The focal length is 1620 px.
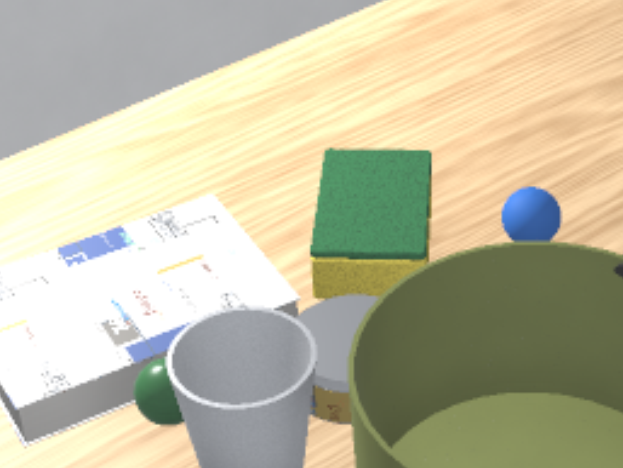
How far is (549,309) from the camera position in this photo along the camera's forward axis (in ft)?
3.024

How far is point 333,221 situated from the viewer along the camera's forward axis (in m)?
1.040

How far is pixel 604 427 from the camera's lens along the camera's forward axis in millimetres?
936

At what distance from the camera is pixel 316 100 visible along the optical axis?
1.223m

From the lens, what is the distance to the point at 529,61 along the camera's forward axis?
1.252 meters

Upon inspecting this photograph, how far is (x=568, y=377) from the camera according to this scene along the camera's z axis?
37.37 inches

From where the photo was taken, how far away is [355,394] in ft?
2.658

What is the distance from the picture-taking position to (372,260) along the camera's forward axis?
3.343 feet

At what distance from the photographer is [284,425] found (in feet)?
2.837
